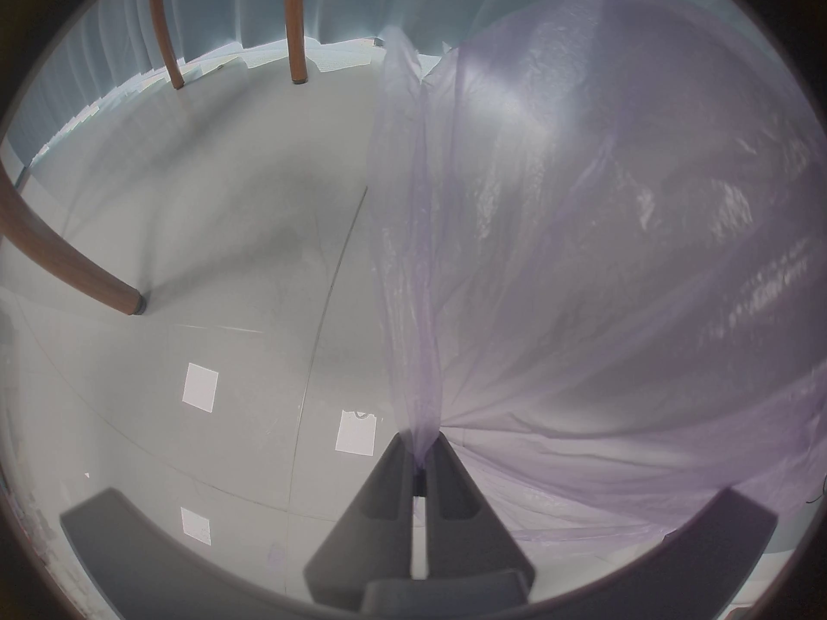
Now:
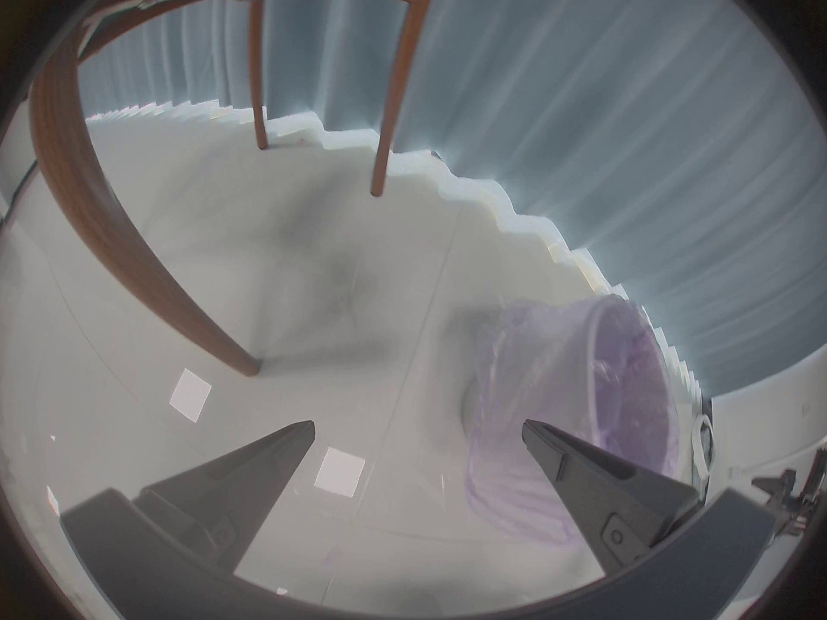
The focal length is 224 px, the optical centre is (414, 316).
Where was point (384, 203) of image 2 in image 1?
[310, 88]
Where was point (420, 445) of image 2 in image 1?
[373, 385]
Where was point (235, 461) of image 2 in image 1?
on the gripper
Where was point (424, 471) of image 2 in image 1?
[387, 427]
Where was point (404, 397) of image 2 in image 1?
[336, 308]
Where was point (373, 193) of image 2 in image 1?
[296, 81]
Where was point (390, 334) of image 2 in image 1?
[310, 219]
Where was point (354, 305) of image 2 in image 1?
[259, 193]
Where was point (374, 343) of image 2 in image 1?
[286, 234]
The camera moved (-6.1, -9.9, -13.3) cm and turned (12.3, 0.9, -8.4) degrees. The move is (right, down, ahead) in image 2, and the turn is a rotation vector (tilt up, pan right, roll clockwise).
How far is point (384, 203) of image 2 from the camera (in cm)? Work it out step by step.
Same point in image 1: (310, 88)
Lens distortion: too large to triangulate
Depth: about 46.2 cm
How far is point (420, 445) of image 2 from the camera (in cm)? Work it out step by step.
Same point in image 1: (373, 385)
Lens distortion: too large to triangulate
Depth: about 31.2 cm
